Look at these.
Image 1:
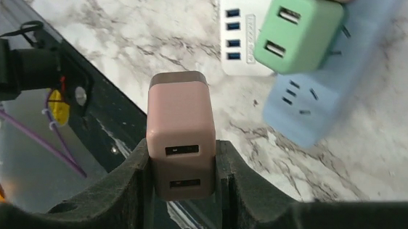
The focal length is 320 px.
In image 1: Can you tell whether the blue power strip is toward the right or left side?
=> Right
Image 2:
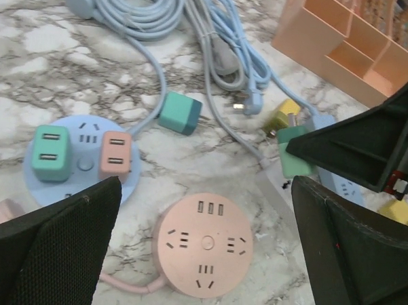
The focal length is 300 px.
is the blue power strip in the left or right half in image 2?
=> Left
